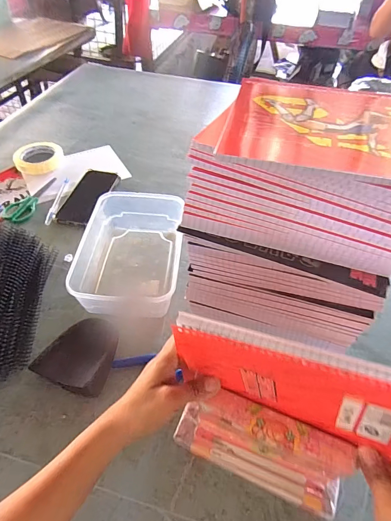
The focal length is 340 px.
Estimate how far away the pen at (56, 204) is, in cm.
69.9
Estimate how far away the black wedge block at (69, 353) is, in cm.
46.6
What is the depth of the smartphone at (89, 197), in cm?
70.8
